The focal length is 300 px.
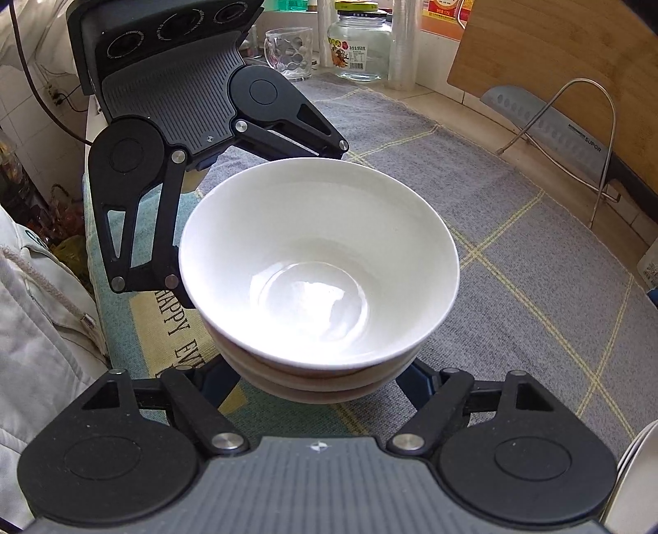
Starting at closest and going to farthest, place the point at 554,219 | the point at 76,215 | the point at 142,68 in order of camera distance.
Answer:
1. the point at 142,68
2. the point at 554,219
3. the point at 76,215

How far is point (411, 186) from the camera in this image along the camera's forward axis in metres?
0.268

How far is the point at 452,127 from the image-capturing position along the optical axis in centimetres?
34.5

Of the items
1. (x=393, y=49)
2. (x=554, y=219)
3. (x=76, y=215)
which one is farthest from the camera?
(x=76, y=215)

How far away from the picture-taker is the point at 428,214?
0.400ft

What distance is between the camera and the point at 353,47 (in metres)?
0.386

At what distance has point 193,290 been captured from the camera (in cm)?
9.3

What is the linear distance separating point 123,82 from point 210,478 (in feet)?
0.567

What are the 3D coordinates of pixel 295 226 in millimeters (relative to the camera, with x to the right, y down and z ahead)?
(-11, -27, 147)

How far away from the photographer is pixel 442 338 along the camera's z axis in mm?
184

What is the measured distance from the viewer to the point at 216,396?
0.109m

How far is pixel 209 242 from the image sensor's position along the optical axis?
0.118m

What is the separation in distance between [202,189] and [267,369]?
0.244 metres

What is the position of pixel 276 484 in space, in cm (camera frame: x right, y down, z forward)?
(-0.7, 3.4, 4.3)

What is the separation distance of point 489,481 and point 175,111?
0.187 m

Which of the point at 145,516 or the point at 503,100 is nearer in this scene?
the point at 145,516

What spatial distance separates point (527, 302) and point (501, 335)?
0.139 feet

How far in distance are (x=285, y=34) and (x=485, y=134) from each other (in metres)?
0.342

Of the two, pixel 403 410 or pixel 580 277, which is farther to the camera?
pixel 580 277

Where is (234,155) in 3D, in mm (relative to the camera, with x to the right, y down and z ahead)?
(-93, -139, 308)

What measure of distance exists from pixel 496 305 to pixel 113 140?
0.260m

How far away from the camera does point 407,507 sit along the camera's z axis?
0.037 metres

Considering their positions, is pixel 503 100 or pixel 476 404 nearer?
pixel 476 404
